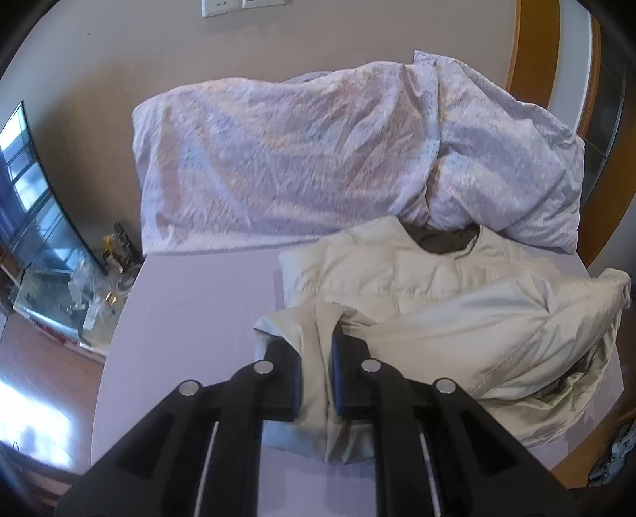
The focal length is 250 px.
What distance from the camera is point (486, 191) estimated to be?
0.393m

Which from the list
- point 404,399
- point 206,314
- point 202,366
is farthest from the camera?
point 206,314

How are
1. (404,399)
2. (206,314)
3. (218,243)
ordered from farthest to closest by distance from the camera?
1. (218,243)
2. (206,314)
3. (404,399)

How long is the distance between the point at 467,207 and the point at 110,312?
1.098m

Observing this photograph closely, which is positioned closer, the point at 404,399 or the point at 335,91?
the point at 404,399

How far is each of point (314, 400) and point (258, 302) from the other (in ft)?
0.948

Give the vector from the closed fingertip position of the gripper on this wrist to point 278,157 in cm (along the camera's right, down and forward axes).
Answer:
(-6.3, -20.3, 23.2)

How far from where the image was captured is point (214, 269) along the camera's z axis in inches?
15.50

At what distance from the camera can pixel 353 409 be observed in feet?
0.216

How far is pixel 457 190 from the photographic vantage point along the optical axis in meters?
0.402

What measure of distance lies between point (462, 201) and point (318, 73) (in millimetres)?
352

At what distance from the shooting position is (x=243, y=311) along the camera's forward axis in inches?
13.64

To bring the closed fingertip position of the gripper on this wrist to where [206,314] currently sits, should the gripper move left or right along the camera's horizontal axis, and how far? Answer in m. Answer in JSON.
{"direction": "left", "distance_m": 0.166}

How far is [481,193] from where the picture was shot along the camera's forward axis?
15.62 inches

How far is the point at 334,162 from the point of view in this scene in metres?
0.373

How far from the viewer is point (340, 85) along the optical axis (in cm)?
31.5

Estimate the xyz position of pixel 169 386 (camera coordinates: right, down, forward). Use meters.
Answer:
(-0.196, 0.163, 0.251)

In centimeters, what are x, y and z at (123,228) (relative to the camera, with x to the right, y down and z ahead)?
(-72.0, -12.9, 69.4)

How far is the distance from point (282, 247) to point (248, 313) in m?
0.137

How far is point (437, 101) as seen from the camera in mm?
339

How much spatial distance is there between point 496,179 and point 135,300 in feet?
2.410

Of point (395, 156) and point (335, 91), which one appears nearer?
point (335, 91)

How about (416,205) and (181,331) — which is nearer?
(181,331)

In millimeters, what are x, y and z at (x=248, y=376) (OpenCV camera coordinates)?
(-23, 38, 74)

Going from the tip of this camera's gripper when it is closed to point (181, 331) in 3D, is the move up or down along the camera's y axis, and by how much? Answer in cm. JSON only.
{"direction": "down", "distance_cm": 6.6}

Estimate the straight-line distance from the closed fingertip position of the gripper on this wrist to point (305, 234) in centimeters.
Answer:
32.6

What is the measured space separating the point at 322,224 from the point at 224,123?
0.246m
